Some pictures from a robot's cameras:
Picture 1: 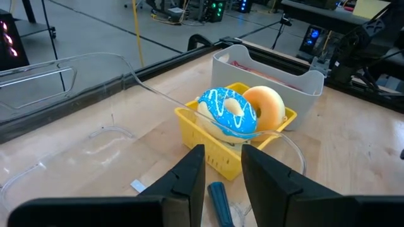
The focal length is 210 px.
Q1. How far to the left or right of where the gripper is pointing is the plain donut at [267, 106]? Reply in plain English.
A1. Roughly 7.9 centimetres to the right for the plain donut at [267, 106].

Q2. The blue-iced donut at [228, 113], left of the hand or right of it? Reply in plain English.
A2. Looks like right.

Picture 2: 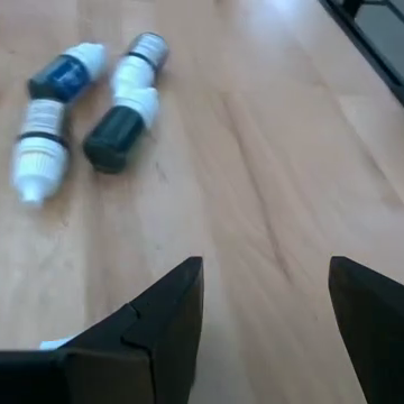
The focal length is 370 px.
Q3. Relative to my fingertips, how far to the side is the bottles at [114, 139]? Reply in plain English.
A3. 5.4 centimetres to the left, approximately.

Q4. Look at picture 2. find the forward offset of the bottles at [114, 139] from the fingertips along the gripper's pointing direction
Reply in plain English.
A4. 3.9 centimetres.

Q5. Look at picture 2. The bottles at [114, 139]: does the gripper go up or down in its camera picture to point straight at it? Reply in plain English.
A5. The gripper should go up.

